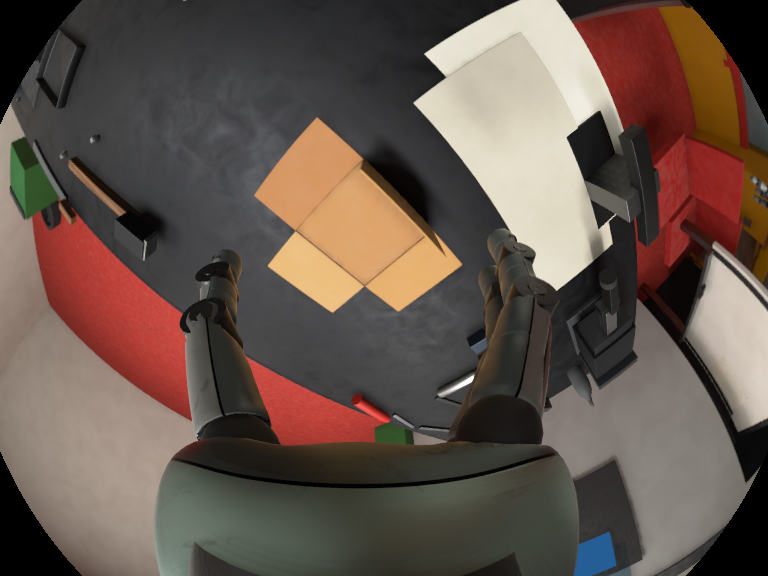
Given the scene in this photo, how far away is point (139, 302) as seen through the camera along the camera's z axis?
5.050ft

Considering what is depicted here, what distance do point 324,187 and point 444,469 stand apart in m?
0.405

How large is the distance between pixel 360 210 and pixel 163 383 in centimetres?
392.8

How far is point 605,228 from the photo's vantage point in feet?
1.359

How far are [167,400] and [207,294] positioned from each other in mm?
4723

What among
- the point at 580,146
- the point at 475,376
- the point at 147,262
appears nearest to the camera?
the point at 475,376

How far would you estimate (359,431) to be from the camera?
9.638ft

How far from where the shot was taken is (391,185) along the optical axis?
38.2 centimetres

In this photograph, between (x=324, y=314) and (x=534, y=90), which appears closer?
(x=534, y=90)

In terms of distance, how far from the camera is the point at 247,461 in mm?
30

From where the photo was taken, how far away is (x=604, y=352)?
0.476 m

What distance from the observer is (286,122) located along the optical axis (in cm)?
30.8

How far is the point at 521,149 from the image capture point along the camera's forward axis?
331mm

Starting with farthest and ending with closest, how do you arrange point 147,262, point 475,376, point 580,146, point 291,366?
point 291,366
point 147,262
point 580,146
point 475,376

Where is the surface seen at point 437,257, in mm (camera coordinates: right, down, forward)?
(100, -57, 461)

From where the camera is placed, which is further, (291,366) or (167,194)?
(291,366)

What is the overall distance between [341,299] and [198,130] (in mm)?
434

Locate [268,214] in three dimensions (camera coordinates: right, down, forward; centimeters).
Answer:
(-20.3, -12.9, 39.7)

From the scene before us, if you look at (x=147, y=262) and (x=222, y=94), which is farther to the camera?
(x=147, y=262)

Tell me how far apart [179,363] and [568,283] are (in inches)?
128.27

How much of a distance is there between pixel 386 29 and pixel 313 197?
0.300 m

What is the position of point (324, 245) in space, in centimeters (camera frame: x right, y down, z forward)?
(-10.7, -7.6, 43.8)

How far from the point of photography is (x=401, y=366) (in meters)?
0.664
